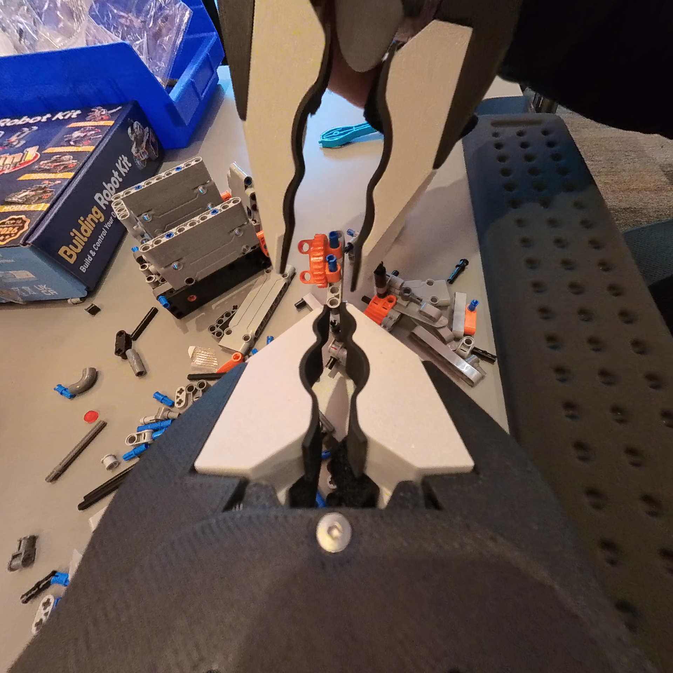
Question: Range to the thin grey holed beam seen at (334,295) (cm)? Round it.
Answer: Around 15 cm.

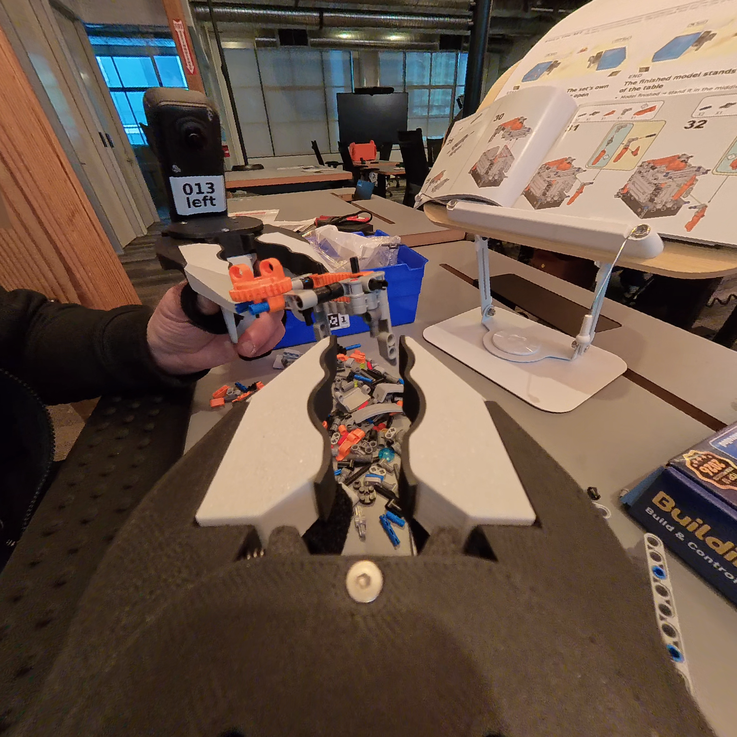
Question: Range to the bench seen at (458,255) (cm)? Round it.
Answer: Around 77 cm.

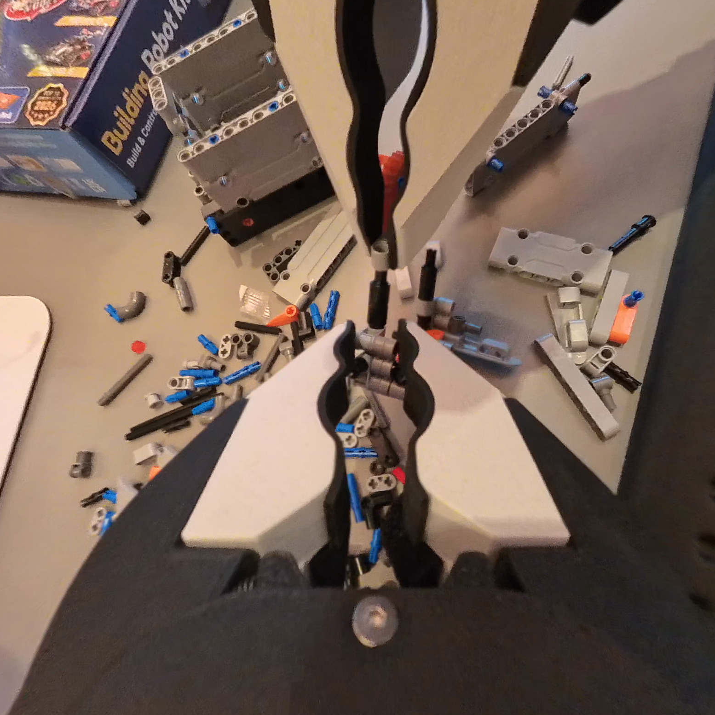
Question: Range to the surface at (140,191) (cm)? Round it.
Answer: Around 29 cm.

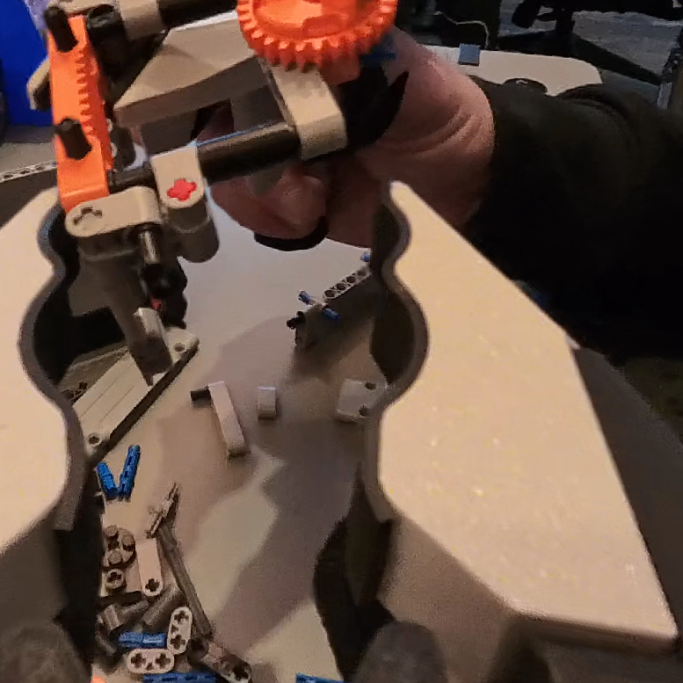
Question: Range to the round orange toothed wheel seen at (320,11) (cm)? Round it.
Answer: Around 12 cm.

